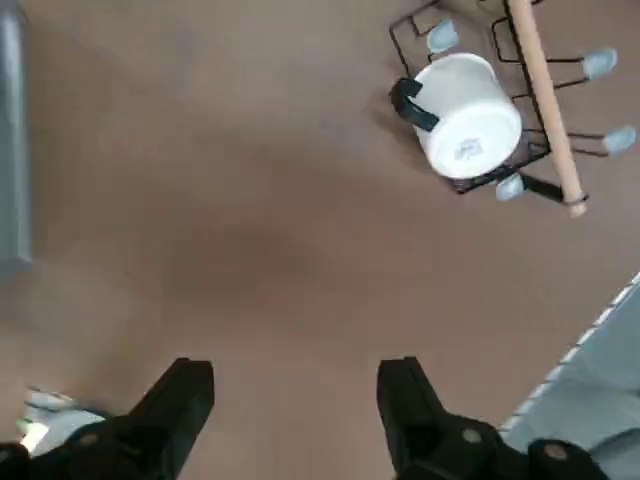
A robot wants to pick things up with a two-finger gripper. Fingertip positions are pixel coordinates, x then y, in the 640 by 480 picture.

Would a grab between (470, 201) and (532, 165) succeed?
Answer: Yes

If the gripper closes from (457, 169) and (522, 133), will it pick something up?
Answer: No

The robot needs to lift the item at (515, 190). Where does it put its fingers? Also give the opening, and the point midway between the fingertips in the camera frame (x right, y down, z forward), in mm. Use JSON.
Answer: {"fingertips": [[501, 206], [502, 153]], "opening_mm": 54, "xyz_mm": [179, -64, 386]}

